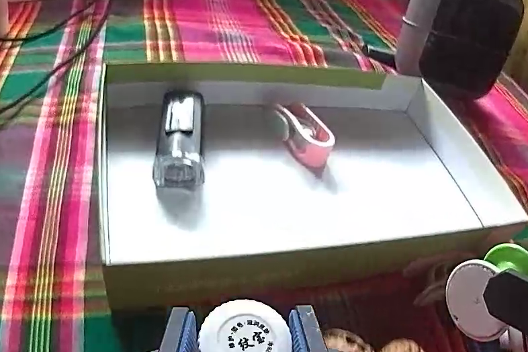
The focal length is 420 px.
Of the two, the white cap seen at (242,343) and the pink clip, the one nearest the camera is the white cap.
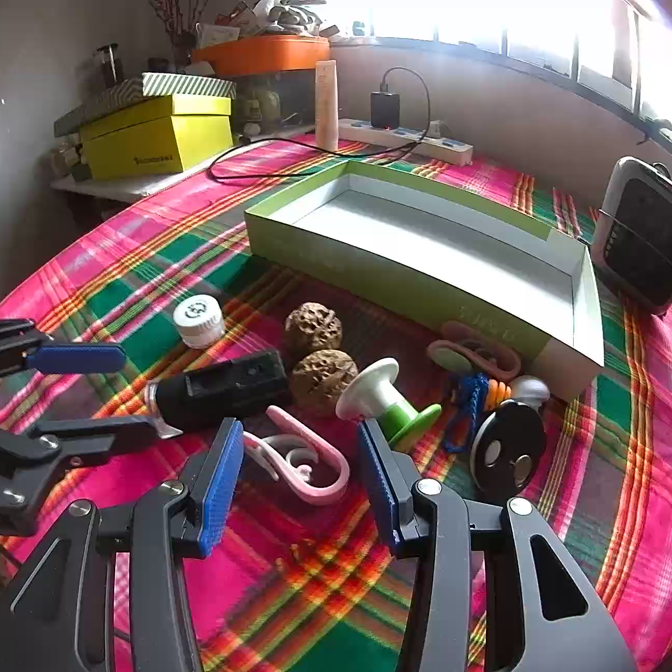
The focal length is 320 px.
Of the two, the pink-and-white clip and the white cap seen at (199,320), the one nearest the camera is the pink-and-white clip.
